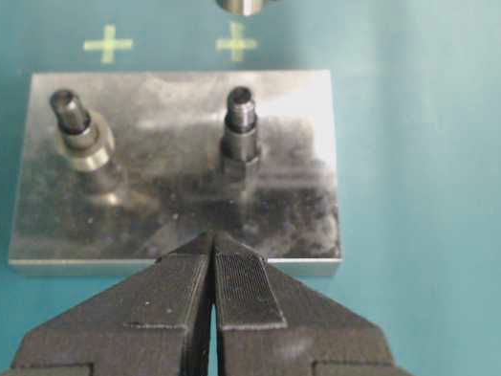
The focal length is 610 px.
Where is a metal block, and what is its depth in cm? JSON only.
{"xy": [164, 117], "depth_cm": 29.1}
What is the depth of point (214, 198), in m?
0.28
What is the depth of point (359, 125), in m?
0.31
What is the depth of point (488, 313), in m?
0.28
